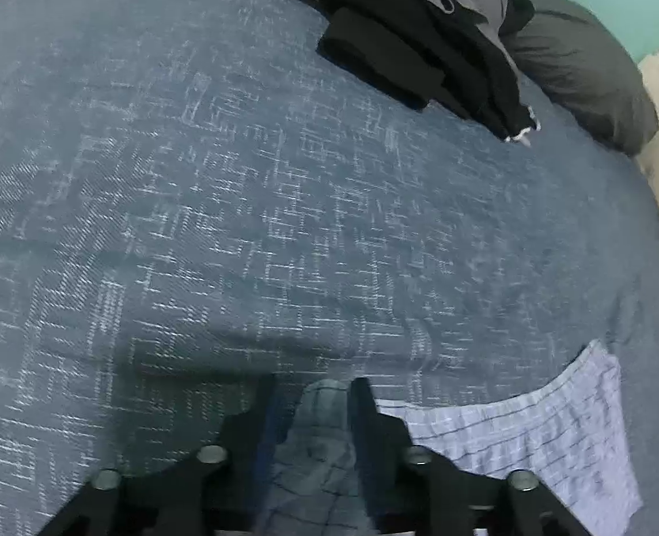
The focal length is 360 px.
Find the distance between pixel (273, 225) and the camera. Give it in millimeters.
It's 170 mm away.

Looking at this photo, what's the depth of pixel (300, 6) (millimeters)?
Around 310 mm.

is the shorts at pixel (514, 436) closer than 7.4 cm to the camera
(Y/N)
N

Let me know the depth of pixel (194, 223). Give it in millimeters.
It's about 151 mm away.

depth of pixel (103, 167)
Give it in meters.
Estimated at 0.141 m.

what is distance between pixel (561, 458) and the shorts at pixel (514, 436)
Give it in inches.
~2.3 in

